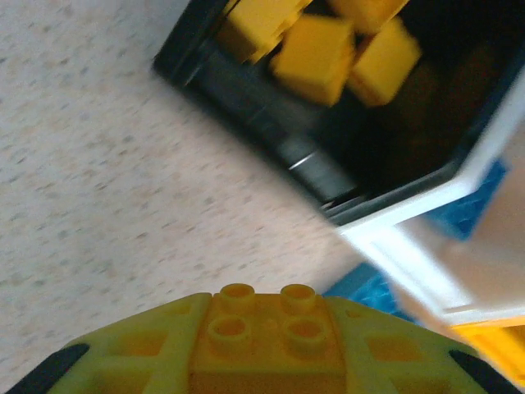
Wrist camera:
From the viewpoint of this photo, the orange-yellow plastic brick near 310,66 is 16.1 cm away.
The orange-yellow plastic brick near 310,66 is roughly 3.9 cm across.
